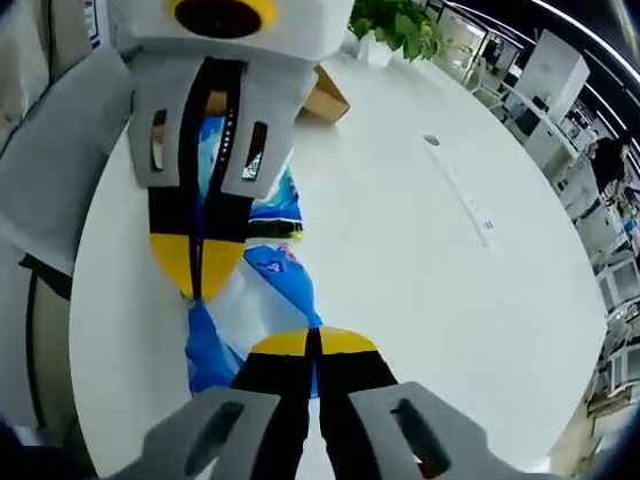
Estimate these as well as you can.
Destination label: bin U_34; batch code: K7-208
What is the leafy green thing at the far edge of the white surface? A plant
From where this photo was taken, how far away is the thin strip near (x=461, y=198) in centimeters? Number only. 35.1
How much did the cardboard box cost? Can't tell from the photo
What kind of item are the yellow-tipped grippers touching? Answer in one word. Bag
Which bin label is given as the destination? The destination is bin U_34.
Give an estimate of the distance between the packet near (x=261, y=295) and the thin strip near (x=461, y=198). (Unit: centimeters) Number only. 35.9
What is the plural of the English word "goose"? Geese
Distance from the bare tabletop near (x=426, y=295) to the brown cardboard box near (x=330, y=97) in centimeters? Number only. 29.6
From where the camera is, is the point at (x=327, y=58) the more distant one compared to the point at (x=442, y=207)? yes
